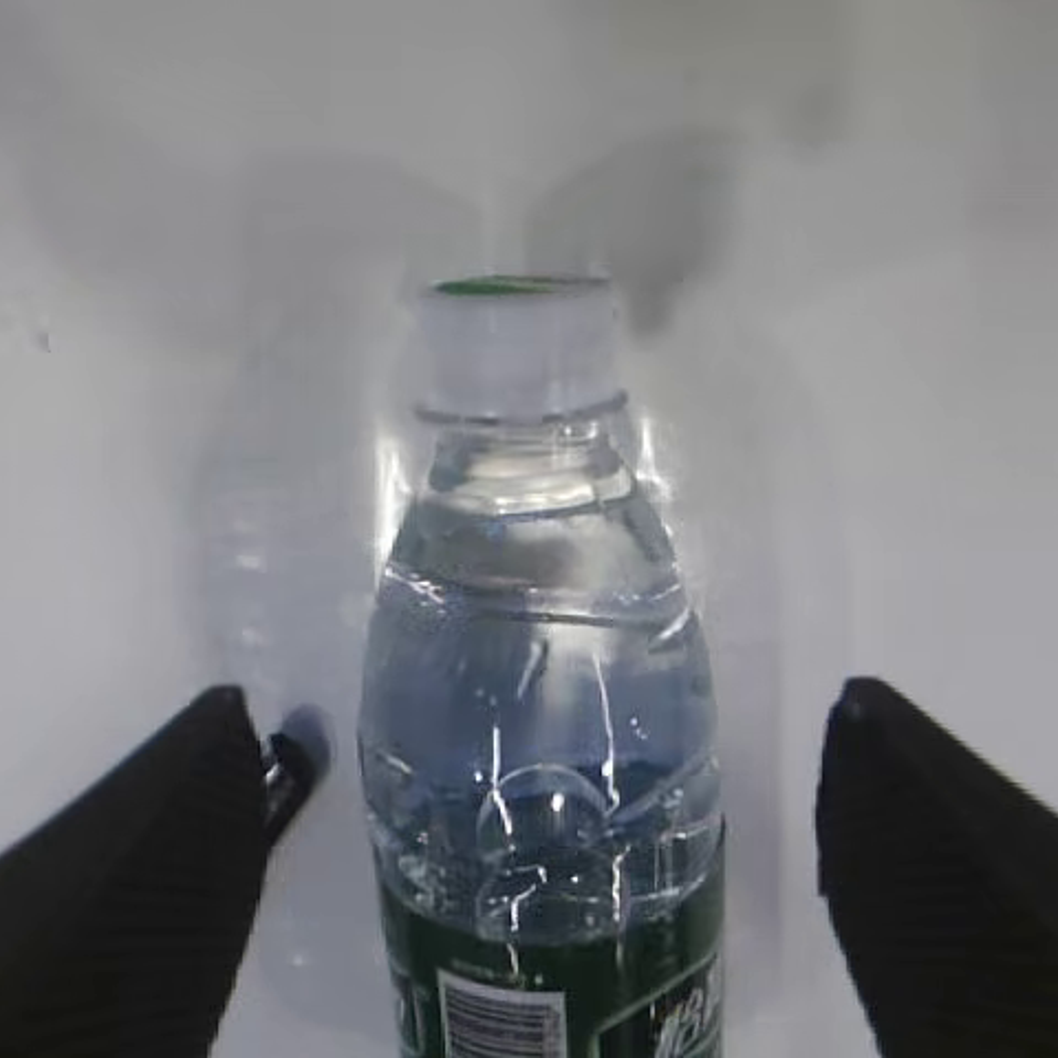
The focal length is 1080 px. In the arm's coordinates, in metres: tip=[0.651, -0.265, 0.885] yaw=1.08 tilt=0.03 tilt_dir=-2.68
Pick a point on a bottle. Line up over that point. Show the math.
Bottle: pixel (538, 770)
Spot straight below the gripper: (536, 558)
Error right in the picture ≈ 0.001 m
Error up in the picture ≈ -0.029 m
Picture right, in the arm's axes = (cos(yaw), sin(yaw)) = (cos(1.08), sin(1.08)) = (0.471, 0.882)
Picture up, in the arm's axes = (-sin(yaw), cos(yaw)) = (-0.882, 0.471)
Move = error right * picture right + error up * picture up = 0.001 * (0.471, 0.882) + (-0.029) * (-0.882, 0.471) = (0.026, -0.013) m
New position = tip + move = (0.651, -0.265) + (0.026, -0.013) = (0.677, -0.278) m
Length of the move = sqrt(0.026^2 + (-0.013)^2) = 0.029 m
Already lined up (within 0.02 m)? 0.029 >= 0.02, so no
